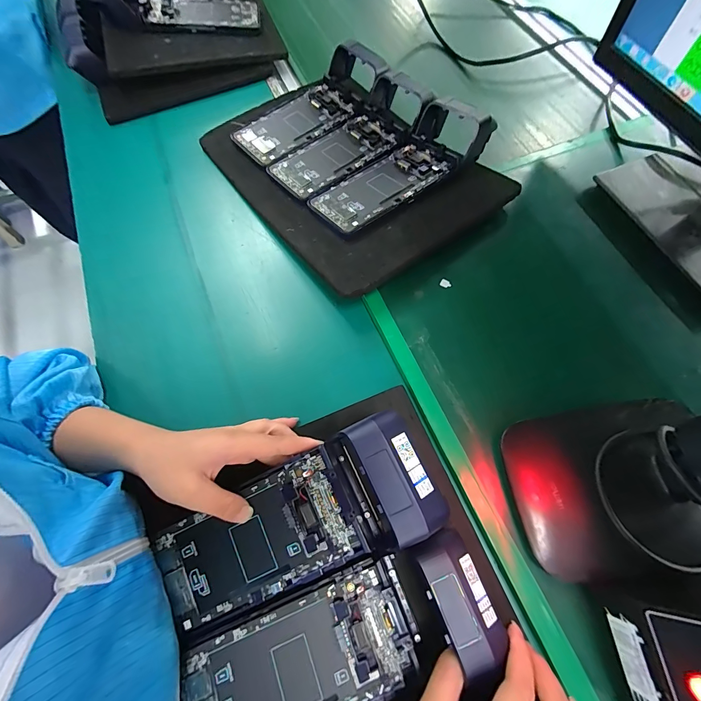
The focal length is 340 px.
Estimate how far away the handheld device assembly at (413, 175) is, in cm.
38.6
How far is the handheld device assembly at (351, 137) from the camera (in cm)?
41.7
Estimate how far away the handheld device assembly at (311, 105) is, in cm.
44.4
